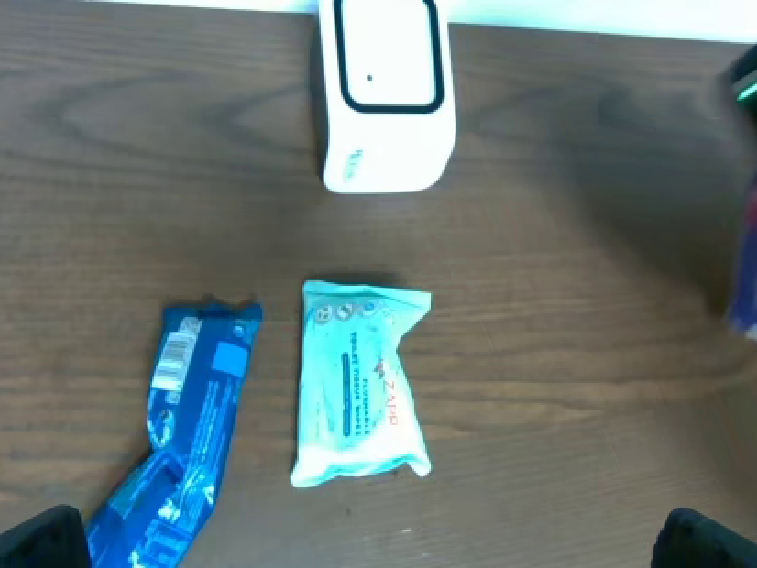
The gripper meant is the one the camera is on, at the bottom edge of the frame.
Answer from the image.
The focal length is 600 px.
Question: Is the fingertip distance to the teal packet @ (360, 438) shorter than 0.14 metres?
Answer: no

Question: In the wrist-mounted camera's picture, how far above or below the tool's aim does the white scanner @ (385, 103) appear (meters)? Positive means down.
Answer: -0.035

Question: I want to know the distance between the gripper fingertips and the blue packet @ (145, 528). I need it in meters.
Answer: 0.248

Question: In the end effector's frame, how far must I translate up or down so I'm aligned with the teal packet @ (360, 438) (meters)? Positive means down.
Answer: 0.134

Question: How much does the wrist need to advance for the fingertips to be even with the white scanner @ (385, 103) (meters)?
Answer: 0.340

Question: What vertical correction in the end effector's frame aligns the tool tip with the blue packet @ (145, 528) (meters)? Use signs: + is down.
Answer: 0.153

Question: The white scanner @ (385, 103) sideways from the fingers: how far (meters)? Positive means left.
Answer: -0.011

